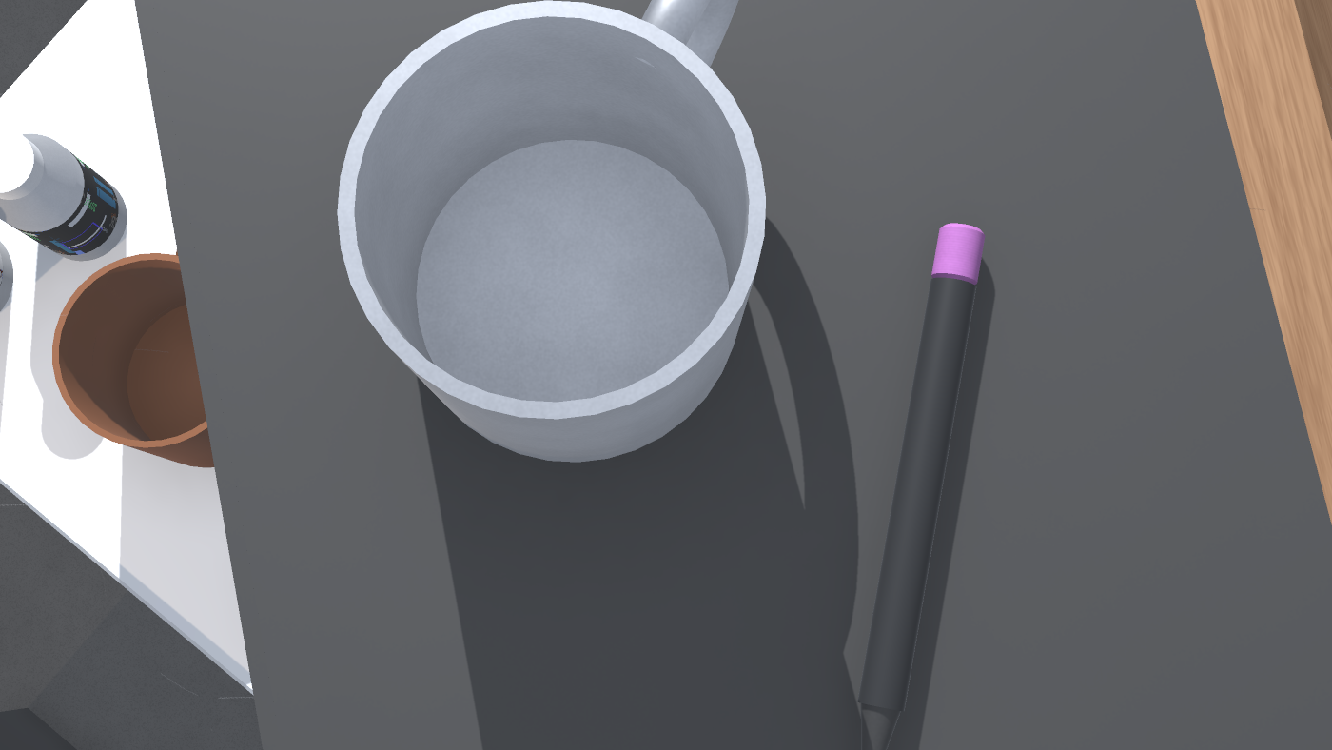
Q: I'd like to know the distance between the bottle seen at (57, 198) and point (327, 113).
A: ~45.7 cm
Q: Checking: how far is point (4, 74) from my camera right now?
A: ~187.2 cm
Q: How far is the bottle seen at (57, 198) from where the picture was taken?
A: ~80.1 cm
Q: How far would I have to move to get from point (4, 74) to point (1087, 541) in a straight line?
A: ~173.7 cm
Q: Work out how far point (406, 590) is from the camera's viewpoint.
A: ~37.9 cm
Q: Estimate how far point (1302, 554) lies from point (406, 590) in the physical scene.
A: ~19.9 cm
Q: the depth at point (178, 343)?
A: ~87.5 cm
